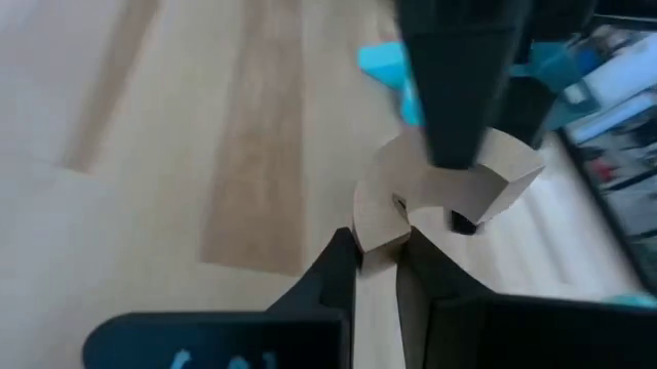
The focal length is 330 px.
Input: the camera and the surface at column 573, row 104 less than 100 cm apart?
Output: yes
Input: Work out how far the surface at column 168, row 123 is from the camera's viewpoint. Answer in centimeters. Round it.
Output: The surface at column 168, row 123 sits about 14 cm away.
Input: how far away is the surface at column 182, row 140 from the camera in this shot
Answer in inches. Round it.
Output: It's roughly 6 in from the lens.
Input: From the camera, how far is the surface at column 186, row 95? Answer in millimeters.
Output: About 156 mm from the camera.
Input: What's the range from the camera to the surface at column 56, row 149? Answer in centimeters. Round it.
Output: 11 cm.
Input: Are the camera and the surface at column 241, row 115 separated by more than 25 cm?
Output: no
